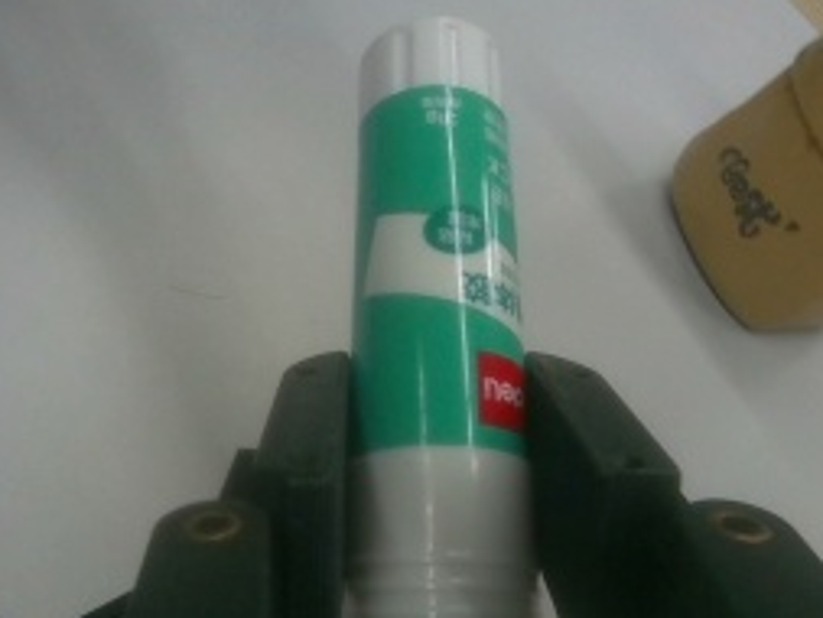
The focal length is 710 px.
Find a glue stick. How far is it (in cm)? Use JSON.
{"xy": [444, 567], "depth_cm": 7.2}
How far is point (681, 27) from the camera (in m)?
0.335
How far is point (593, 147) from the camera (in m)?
0.267
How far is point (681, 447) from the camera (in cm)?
20.9
